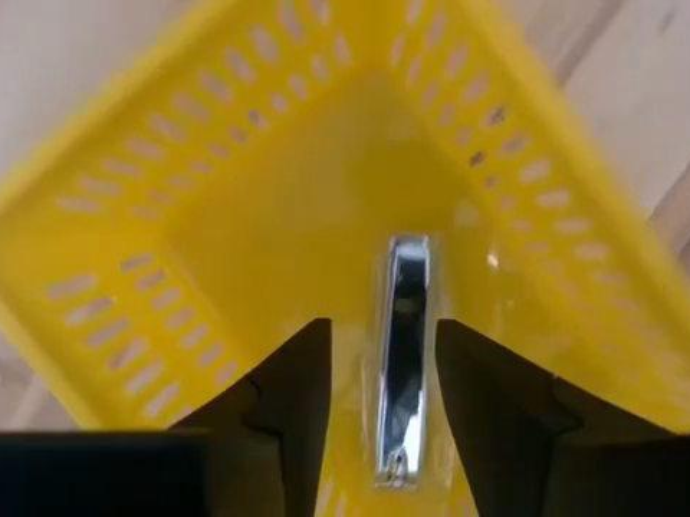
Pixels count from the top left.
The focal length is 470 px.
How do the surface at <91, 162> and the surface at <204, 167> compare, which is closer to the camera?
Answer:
The surface at <91, 162>.
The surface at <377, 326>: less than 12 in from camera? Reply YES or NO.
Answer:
YES.
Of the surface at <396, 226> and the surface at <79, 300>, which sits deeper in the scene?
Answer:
The surface at <396, 226>.
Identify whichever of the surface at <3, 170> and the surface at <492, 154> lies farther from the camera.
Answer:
The surface at <3, 170>.
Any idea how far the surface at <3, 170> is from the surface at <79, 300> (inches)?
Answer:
Around 2.9 in.
